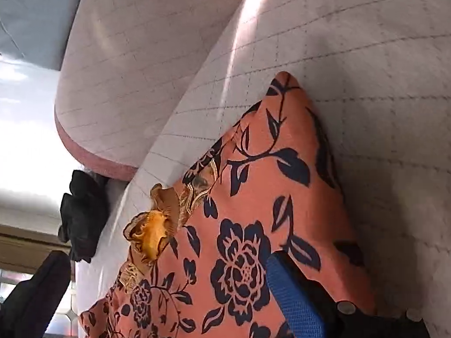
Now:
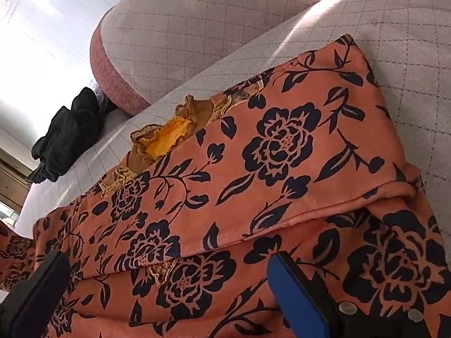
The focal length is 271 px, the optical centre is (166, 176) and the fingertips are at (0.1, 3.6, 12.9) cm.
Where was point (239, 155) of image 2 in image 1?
[208, 280]
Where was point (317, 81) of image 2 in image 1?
[260, 183]
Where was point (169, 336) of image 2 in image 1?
out of view
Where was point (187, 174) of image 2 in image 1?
[174, 291]
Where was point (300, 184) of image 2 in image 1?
[263, 336]
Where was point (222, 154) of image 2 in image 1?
[195, 274]
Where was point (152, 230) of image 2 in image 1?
out of view
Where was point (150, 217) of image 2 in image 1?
[160, 331]
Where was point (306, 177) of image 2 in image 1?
[267, 331]
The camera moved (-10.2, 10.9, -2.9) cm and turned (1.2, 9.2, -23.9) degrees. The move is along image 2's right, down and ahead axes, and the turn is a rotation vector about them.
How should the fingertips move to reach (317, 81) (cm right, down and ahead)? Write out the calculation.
Match in image 1: (260, 183)
Lens distortion: too large to triangulate
Estimated depth ~ 20.3 cm
Right of the camera ~ 13.5 cm
Down from the camera ~ -8.5 cm
Offset = (right, down, depth) - fingertips = (13.5, -8.5, 20.3) - (0.1, 3.6, 12.9) = (13.4, -12.1, 7.4) cm
Is that point where the fingertips would close? no
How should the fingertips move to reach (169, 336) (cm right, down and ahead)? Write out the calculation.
Match in image 1: out of view, so can't triangulate
Estimated depth ~ 16.0 cm
Right of the camera ~ 0.2 cm
Down from the camera ~ 10.8 cm
Offset = (right, down, depth) - fingertips = (0.2, 10.8, 16.0) - (0.1, 3.6, 12.9) = (0.1, 7.2, 3.1) cm
Is that point where the fingertips would close? no
